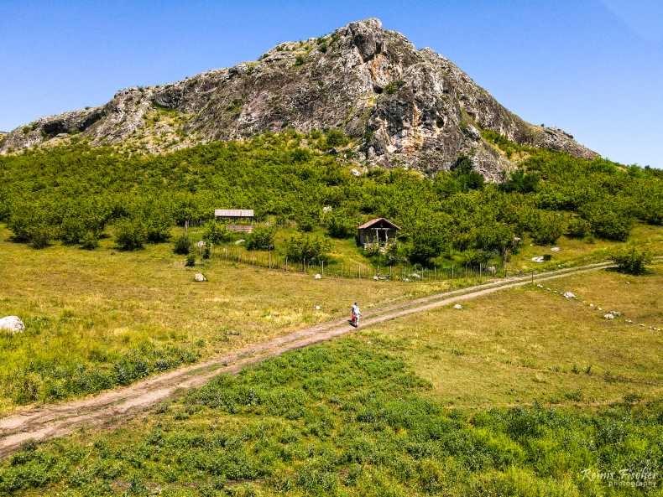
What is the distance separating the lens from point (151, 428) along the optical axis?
16.4 m

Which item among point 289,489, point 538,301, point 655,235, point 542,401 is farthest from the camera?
point 655,235

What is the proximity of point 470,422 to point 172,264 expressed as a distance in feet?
188

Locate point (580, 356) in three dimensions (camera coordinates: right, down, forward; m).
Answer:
(17.81, 7.75, 27.92)

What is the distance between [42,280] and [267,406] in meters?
43.6

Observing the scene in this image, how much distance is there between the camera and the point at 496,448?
15477 mm

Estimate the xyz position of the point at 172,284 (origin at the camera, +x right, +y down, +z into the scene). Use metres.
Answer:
(-20.68, 4.69, 50.72)

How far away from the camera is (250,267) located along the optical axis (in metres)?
65.4

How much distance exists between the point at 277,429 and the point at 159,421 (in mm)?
5141

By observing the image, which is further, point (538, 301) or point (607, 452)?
point (538, 301)

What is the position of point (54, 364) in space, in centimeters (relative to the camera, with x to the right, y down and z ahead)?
(-1521, 635, 2139)

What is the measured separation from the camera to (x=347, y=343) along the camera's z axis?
97.7 ft

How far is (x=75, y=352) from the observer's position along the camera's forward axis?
2323 cm

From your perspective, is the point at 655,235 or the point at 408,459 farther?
the point at 655,235

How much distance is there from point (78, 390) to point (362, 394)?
14.4 metres

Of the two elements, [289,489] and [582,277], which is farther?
[582,277]

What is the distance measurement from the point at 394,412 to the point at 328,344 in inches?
451

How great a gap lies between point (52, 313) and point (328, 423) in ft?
84.7

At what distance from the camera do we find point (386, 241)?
76.9 meters

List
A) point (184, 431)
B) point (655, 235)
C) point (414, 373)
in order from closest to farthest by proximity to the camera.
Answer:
point (184, 431), point (414, 373), point (655, 235)

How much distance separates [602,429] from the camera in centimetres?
1675

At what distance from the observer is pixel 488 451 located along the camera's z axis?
15391 millimetres

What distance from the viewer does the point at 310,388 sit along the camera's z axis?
21344 mm
